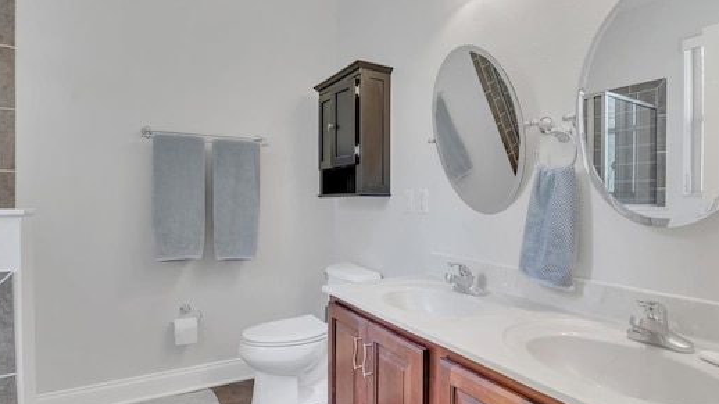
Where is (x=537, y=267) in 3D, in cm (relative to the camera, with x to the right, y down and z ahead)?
(63, 23, 140)

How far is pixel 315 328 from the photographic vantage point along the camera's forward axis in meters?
2.31

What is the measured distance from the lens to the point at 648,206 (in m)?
1.16

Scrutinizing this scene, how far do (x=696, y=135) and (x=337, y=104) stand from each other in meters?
1.82

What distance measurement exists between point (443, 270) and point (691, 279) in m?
1.01

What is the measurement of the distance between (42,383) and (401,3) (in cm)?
287

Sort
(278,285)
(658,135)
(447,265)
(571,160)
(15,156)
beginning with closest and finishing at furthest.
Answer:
(658,135) < (571,160) < (447,265) < (15,156) < (278,285)

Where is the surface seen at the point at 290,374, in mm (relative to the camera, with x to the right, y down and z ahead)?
(-369, 943, 2252)

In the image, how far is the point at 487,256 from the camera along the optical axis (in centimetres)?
170

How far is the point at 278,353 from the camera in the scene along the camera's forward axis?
84.5 inches

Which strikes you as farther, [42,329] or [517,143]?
[42,329]

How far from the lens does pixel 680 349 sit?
995 mm

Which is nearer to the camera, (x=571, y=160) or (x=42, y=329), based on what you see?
(x=571, y=160)

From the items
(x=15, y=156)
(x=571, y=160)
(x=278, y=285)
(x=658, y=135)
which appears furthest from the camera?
(x=278, y=285)

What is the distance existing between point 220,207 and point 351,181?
84cm

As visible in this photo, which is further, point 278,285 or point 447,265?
point 278,285

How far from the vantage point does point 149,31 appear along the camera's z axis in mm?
2520

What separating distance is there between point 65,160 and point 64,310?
2.71 feet

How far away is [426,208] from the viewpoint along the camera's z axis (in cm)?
206

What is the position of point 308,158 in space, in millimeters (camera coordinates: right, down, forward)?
(-358, -312, 2982)

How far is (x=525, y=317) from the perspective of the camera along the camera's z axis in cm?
130

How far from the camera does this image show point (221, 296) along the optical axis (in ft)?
8.88

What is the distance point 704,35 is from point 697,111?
0.67 ft
